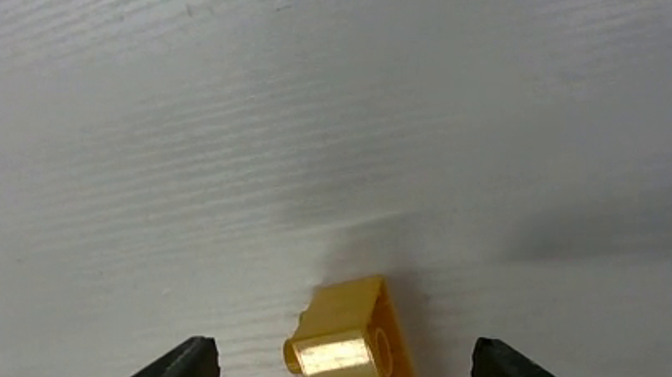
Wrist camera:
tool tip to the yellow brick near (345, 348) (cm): 0.2
